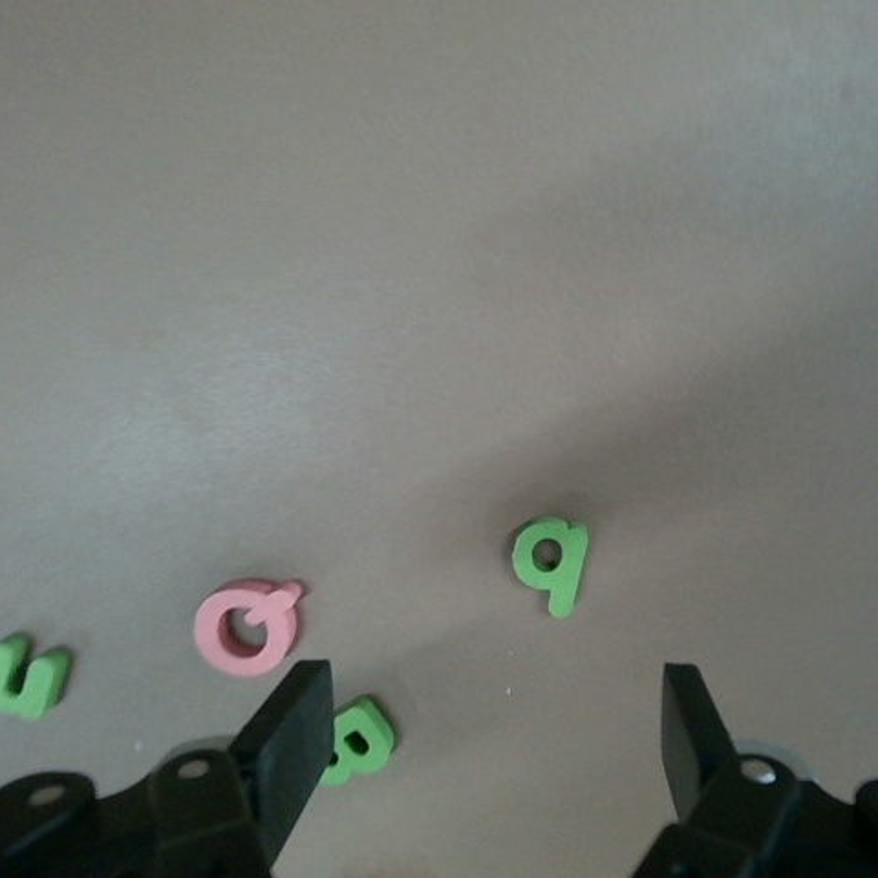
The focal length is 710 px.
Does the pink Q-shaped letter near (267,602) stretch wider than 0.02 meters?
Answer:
Yes.
